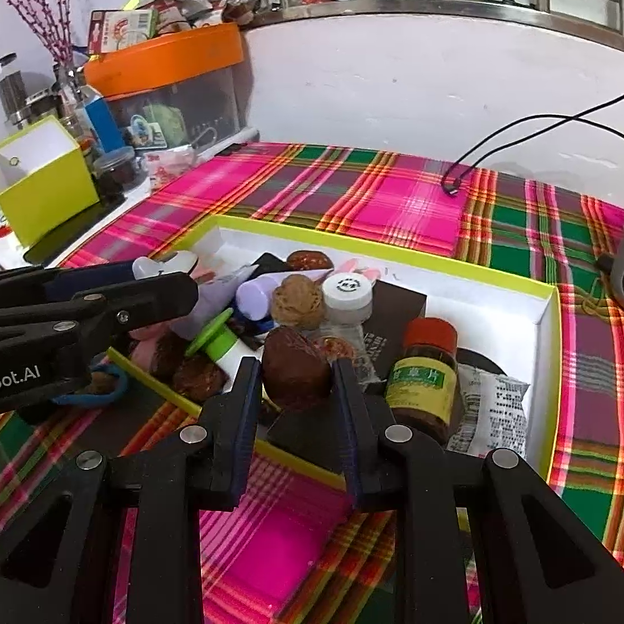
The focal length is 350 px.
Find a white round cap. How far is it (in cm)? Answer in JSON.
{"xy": [348, 292], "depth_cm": 18.4}
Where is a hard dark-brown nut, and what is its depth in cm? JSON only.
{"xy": [294, 368], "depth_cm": 11.5}
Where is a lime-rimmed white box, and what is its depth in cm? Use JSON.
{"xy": [506, 317], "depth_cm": 20.8}
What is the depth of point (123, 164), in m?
0.47
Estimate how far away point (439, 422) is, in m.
0.12
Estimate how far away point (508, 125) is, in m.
0.42
